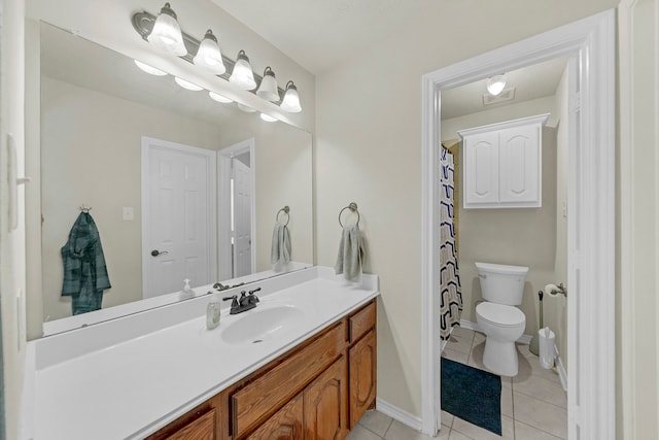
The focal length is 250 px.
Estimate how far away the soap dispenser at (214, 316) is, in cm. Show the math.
Edge pixels: (213, 299), (213, 329)
Actual size ≈ 13.2 cm
Size in the image = 329 - 299 = 30 px
Distance from the camera = focal length · actual size / size in the image = 250 · 13.2 / 30 = 110.0 cm
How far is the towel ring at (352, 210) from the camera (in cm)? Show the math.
Edge pixels: (356, 203), (356, 225)
Actual size ≈ 15.3 cm
Size in the image = 225 - 203 = 22 px
Distance from the camera = focal length · actual size / size in the image = 250 · 15.3 / 22 = 173.9 cm
